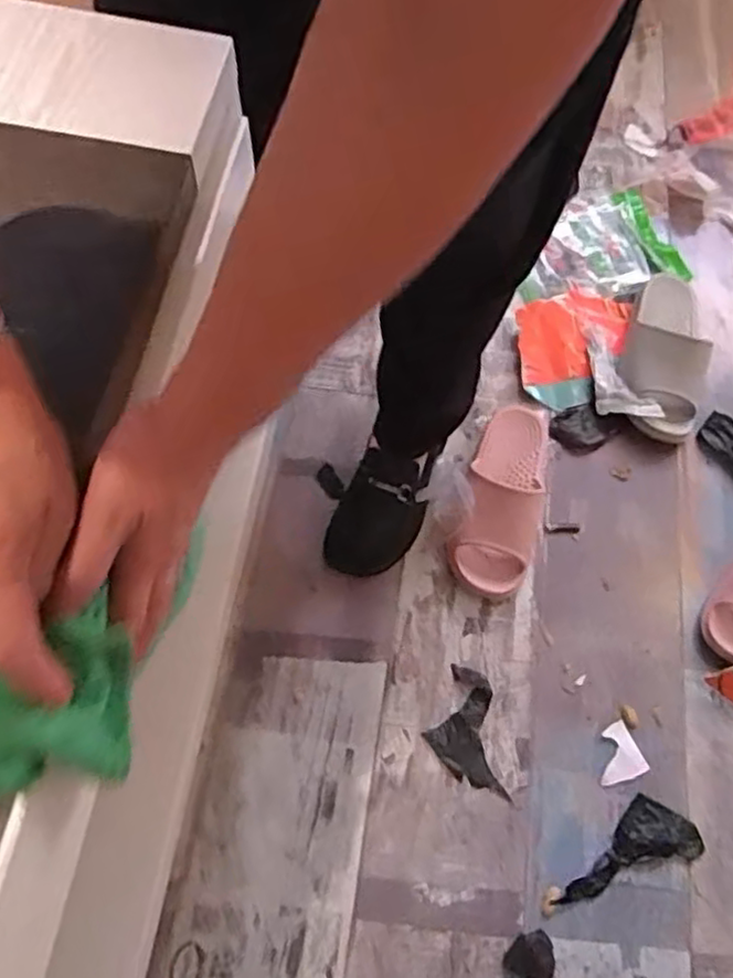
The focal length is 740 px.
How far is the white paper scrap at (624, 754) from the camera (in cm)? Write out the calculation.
Opposite edges: (622, 719), (622, 783)
Actual size parallel to the image plane ≈ 6.9 cm
Apparent size = 783 - 719 = 64 px
Distance from the camera = focal length * actual size / apparent size = 740 * 6.9 / 64 = 79.8 cm
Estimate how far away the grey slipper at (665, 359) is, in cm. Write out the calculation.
Opposite edges: (681, 279), (650, 438)
Actual size parallel to the image plane ≈ 21.6 cm
Apparent size = sqrt((681 - 650)^2 + (438 - 279)^2) = 162 px
Distance from the camera = focal length * actual size / apparent size = 740 * 21.6 / 162 = 98.7 cm
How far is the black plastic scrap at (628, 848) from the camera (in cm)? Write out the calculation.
Opposite edges: (544, 905), (704, 844)
Actual size parallel to the image plane ≈ 17.4 cm
Apparent size = sqrt((704 - 544)^2 + (905 - 844)^2) = 171 px
Distance from the camera = focal length * actual size / apparent size = 740 * 17.4 / 171 = 75.3 cm
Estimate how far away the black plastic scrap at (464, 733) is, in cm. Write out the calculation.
Opposite edges: (454, 663), (476, 789)
Actual size parallel to the image plane ≈ 13.7 cm
Apparent size = sqrt((476 - 454)^2 + (789 - 663)^2) = 128 px
Distance from the camera = focal length * actual size / apparent size = 740 * 13.7 / 128 = 79.2 cm
